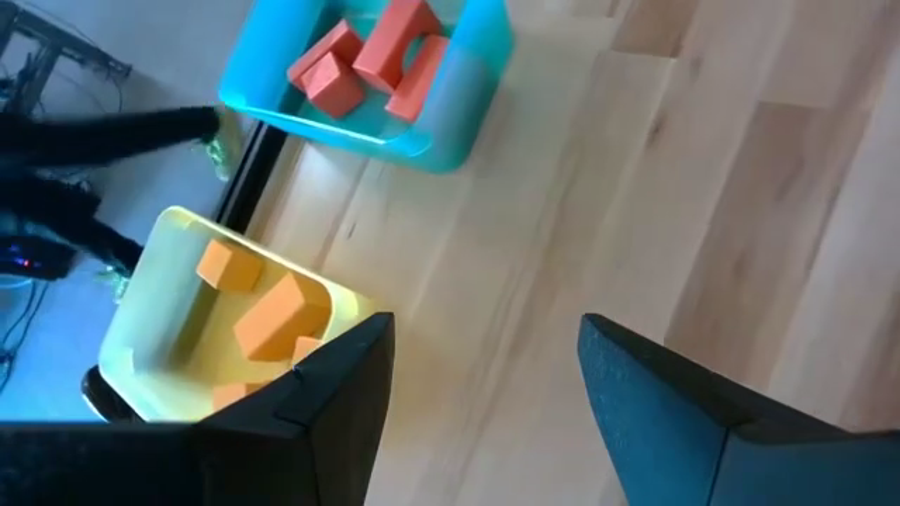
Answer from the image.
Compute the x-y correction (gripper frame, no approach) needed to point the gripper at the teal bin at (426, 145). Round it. left: 3 cm / up: 3 cm
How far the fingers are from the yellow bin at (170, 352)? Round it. roughly 34 cm
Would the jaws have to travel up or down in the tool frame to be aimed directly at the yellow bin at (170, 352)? down
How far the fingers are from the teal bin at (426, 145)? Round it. roughly 16 cm
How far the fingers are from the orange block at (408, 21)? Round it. roughly 26 cm
